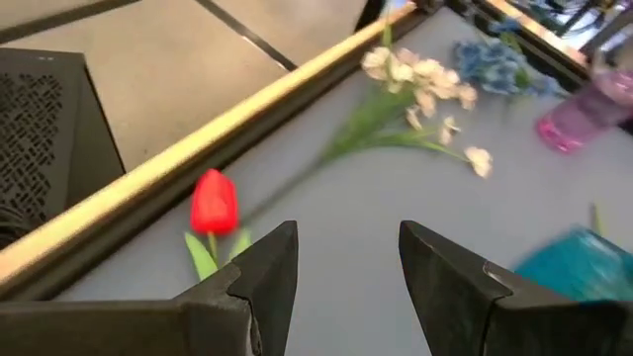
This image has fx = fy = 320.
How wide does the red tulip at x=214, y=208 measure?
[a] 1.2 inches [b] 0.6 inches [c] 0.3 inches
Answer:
a
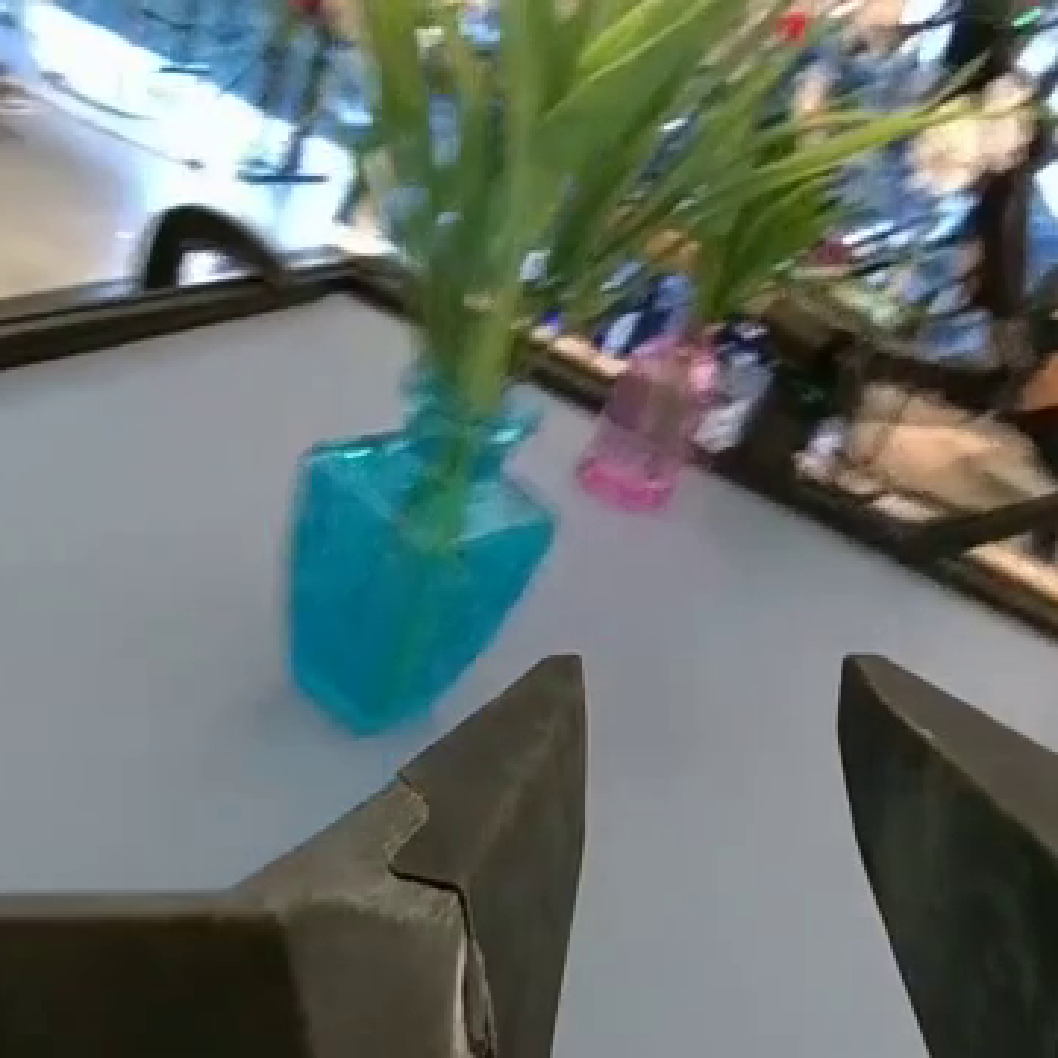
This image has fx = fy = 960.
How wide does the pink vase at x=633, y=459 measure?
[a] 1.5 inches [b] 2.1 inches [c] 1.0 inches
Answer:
b
